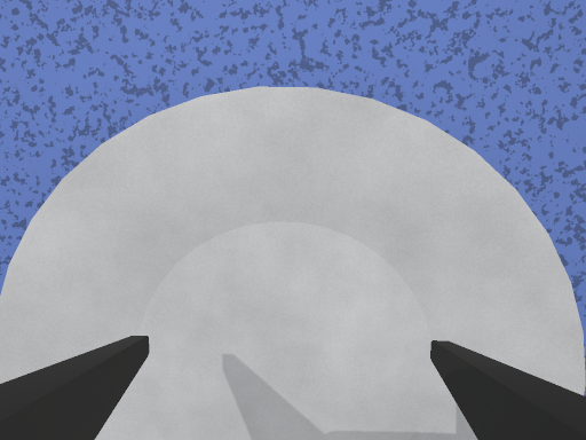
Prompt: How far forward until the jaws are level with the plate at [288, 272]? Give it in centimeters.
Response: 3.2 cm

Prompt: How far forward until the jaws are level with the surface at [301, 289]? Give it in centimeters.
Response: 3.2 cm

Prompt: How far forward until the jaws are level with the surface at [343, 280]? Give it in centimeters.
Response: 3.1 cm

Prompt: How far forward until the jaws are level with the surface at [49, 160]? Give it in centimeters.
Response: 3.9 cm

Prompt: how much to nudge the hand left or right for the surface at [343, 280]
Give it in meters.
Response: Right 0.023 m

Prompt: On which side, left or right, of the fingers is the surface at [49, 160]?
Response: Left

